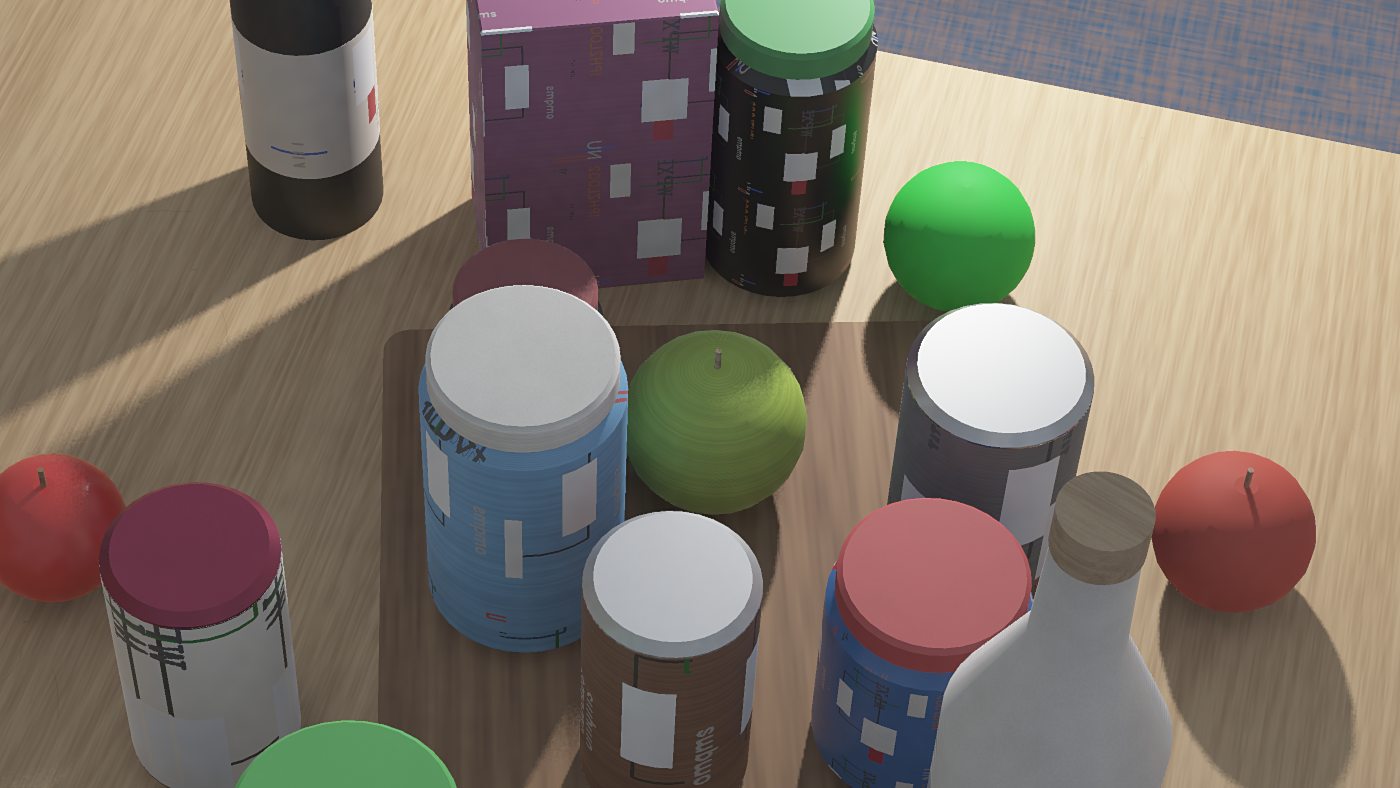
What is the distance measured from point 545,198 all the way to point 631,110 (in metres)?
0.061

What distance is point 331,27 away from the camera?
1.278 metres

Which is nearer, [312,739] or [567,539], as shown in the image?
[312,739]

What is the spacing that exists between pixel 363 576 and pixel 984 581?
27.3 cm

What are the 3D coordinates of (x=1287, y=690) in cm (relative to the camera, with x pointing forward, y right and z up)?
(123.7, 23.8, -12.0)

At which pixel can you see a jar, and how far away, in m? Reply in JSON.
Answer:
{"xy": [789, 141], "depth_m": 1.278}

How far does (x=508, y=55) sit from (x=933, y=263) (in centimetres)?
20.9

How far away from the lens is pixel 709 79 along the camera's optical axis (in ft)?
4.167

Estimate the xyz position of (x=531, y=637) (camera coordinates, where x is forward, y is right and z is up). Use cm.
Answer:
(121.8, -6.7, -9.7)

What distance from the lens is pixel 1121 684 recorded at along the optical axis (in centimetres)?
95.6

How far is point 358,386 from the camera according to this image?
1.320m

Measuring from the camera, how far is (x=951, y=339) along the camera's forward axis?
3.946 ft

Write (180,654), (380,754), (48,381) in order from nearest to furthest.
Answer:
(380,754) → (180,654) → (48,381)

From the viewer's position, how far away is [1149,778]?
98.1 cm

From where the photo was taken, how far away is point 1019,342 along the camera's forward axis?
47.36 inches

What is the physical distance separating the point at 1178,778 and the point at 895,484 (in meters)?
0.163

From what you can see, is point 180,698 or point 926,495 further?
point 926,495

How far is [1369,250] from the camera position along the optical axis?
1393 millimetres
